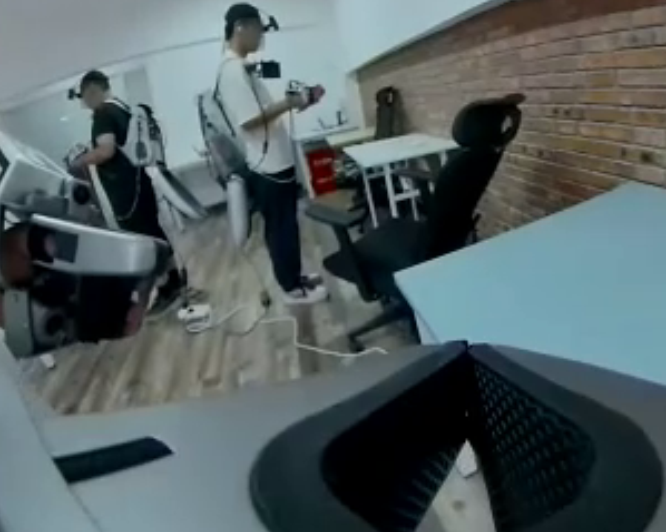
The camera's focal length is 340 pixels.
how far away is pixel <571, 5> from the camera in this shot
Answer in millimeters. 674 millimeters
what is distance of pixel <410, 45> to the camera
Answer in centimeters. 207.6 centimeters
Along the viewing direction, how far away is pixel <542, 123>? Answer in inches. 41.5 inches
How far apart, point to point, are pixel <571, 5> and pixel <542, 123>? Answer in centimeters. 48.7 centimeters
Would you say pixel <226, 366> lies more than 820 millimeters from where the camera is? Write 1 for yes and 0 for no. 1
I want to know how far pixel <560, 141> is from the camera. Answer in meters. 0.992 meters
